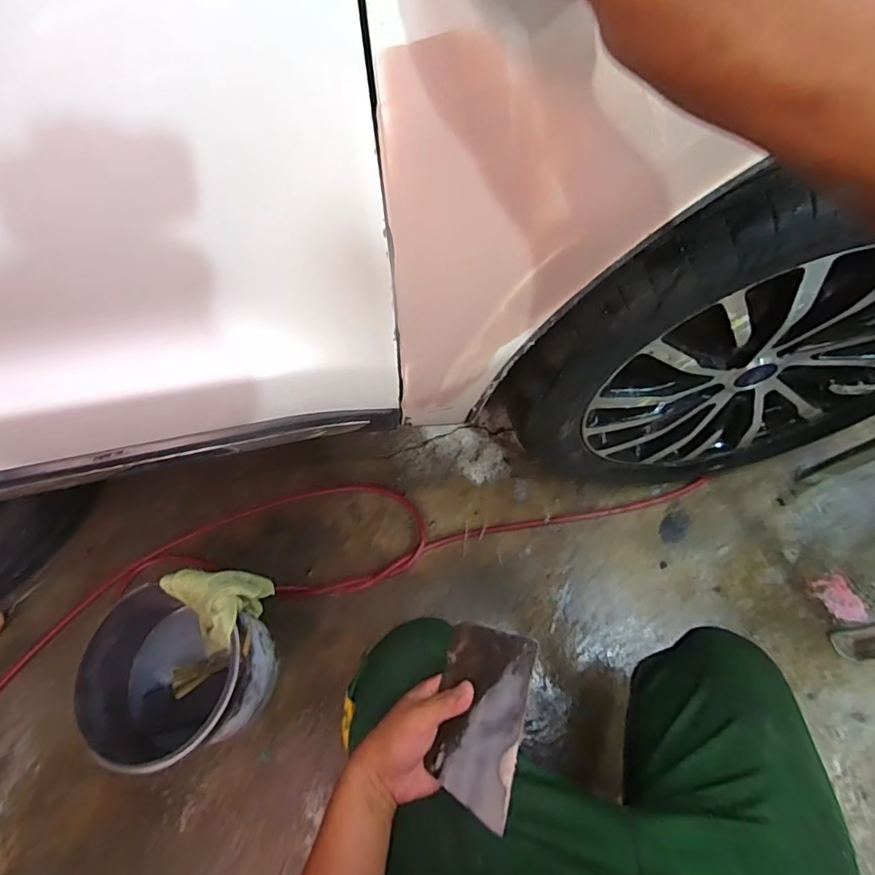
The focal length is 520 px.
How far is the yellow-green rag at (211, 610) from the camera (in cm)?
80.7
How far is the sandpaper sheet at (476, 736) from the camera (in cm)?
46.4
